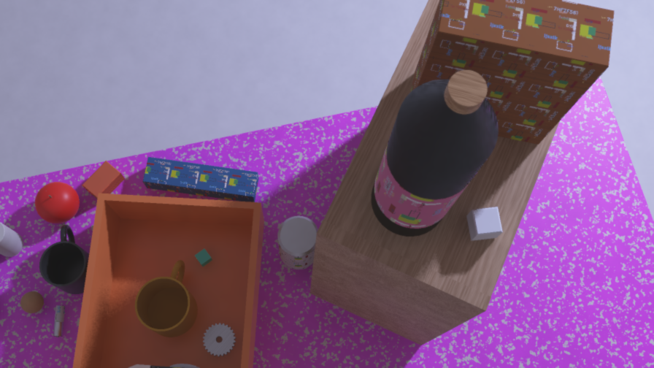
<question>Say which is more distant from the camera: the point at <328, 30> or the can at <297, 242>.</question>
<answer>The point at <328, 30>.</answer>
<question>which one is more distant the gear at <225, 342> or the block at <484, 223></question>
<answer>The gear.</answer>
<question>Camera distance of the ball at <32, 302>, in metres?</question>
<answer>1.22 m.</answer>
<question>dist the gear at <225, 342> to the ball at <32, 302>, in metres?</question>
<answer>0.32 m.</answer>
